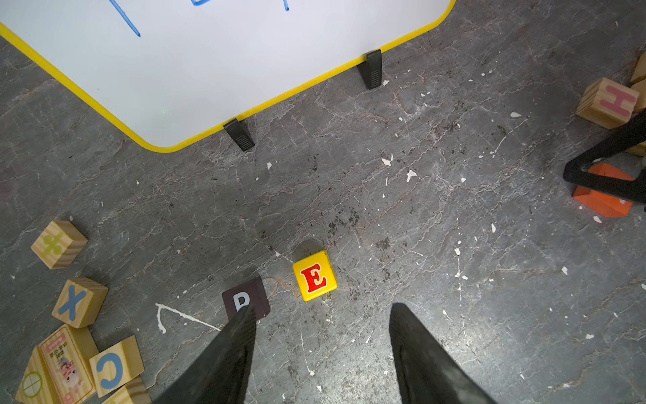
more distant of pixel (212,342) / the whiteboard seen at (209,69): The whiteboard seen at (209,69).
pixel (557,243) z-depth: 0.190 m.
pixel (63,341) or pixel (75,171) farther away: Pixel (75,171).
pixel (211,275) z-depth: 0.205 m.
more distant: pixel (429,322) or pixel (371,87): Pixel (371,87).
